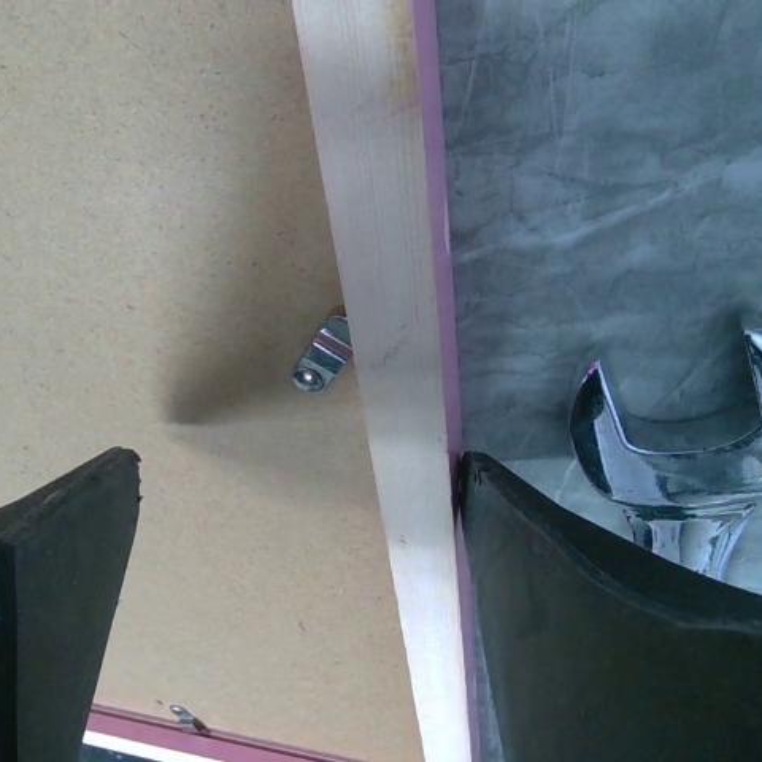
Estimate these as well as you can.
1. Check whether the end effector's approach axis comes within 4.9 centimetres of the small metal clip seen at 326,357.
yes
